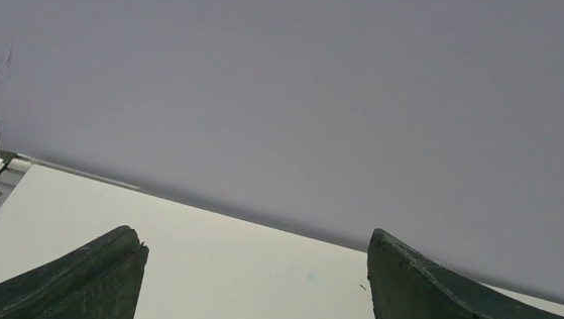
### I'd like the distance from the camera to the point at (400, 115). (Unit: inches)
about 22.2 inches

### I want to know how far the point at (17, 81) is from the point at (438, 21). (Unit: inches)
about 20.5 inches

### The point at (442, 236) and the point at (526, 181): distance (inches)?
about 5.9 inches

